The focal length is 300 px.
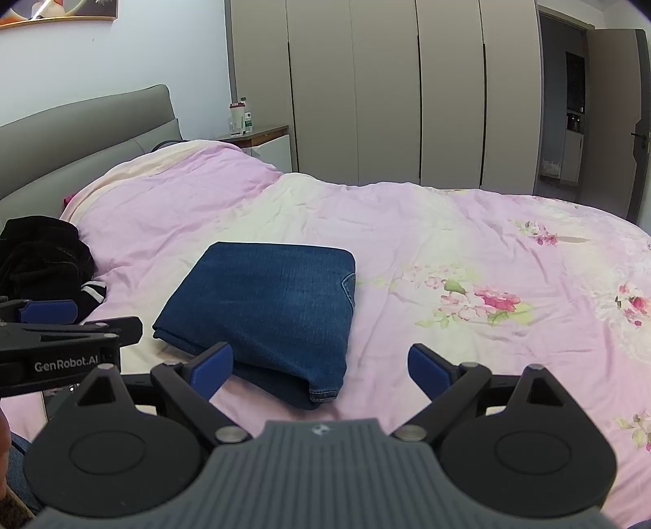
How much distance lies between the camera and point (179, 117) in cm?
141.1

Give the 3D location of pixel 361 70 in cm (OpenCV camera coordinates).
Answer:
(25.1, -129.9, 162.7)

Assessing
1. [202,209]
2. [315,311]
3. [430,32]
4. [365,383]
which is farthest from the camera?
[430,32]

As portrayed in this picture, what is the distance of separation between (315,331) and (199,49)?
6.530 ft

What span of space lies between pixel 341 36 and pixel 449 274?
1.837 metres

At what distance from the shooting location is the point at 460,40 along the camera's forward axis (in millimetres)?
1337

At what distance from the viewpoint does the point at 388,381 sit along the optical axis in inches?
13.10

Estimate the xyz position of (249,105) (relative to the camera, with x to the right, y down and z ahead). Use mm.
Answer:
(-527, -1220, 1928)

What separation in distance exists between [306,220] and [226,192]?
0.300 meters

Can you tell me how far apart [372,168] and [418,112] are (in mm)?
504

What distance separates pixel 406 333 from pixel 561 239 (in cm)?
55.6

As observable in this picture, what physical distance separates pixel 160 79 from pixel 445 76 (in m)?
1.670

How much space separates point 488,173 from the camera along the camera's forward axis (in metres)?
1.755

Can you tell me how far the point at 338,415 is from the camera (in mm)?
299

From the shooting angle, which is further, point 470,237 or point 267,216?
point 267,216

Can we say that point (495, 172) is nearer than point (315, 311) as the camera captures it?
No

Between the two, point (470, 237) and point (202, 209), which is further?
point (202, 209)

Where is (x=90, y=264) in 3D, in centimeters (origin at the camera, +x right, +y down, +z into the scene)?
(-51.0, -2.1, 53.0)

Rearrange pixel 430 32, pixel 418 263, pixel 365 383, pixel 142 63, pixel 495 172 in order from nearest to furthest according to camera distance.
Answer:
pixel 365 383
pixel 418 263
pixel 142 63
pixel 430 32
pixel 495 172

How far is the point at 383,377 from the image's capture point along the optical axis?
339 millimetres

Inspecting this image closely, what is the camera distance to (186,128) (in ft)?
4.903

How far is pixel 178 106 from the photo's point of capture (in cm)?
138.8

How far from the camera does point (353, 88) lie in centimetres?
170.4
